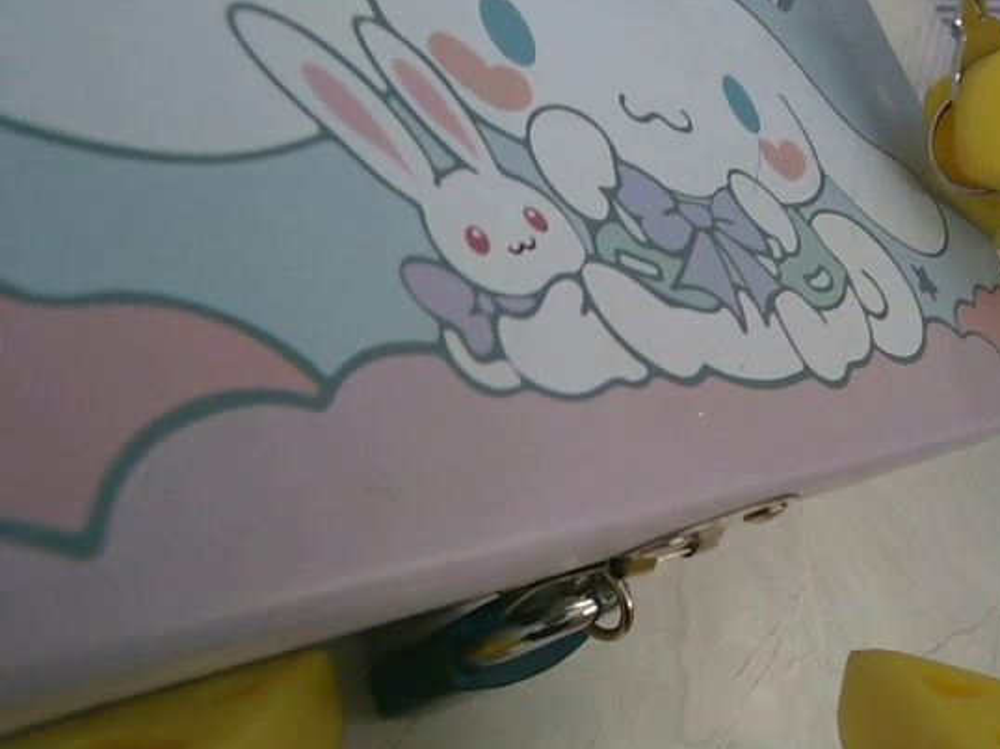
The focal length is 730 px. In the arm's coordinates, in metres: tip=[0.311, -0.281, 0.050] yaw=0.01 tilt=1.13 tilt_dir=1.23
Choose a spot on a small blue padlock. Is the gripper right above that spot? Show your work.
Small blue padlock: at (469, 645)
Where the gripper would land: (469, 727)
Offset right in the picture ≈ -0.015 m
Offset up in the picture ≈ 0.005 m
Picture right, in the arm's axes = (cos(yaw), sin(yaw)) = (cos(0.01), sin(0.01)) = (1.000, 0.010)
Picture up, in the arm's axes = (-sin(yaw), cos(yaw)) = (-0.010, 1.000)
Move = offset right × picture right + offset up × picture up = -0.015 × (1.000, 0.010) + 0.005 × (-0.010, 1.000) = (-0.015, 0.005) m
New position = tip + move = (0.311, -0.281) + (-0.015, 0.005) = (0.296, -0.276) m
Length of the move = √((-0.015)² + 0.005²) = 0.016 m
Lined up (within 0.02 m)? 0.016 < 0.02, so yes
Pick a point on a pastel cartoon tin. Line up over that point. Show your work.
Pastel cartoon tin: at (372, 413)
Where the gripper would land: (469, 727)
Offset right in the picture ≈ -0.047 m
Offset up in the picture ≈ 0.002 m
Picture right, in the arm's axes = (cos(yaw), sin(yaw)) = (cos(0.01), sin(0.01)) = (1.000, 0.010)
Picture up, in the arm's axes = (-sin(yaw), cos(yaw)) = (-0.010, 1.000)
Move = offset right × picture right + offset up × picture up = -0.047 × (1.000, 0.010) + 0.002 × (-0.010, 1.000) = (-0.047, 0.002) m
New position = tip + move = (0.311, -0.281) + (-0.047, 0.002) = (0.264, -0.279) m
Length of the move = √((-0.047)² + 0.002²) = 0.047 m
Lined up already (within 0.02 m)? 0.047 ≥ 0.02, so no
